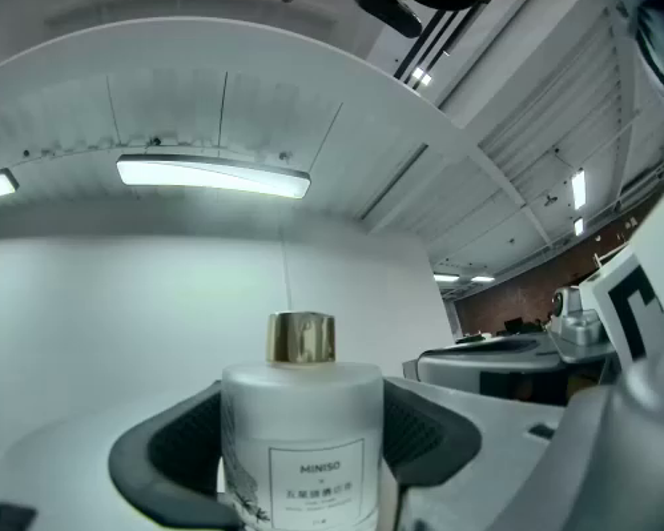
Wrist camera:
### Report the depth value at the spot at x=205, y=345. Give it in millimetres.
1028 mm

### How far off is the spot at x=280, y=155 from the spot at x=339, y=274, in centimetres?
109.5 cm

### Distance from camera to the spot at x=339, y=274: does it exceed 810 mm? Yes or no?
yes

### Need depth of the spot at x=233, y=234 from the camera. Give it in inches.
58.6 in

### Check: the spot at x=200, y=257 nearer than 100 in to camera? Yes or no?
yes

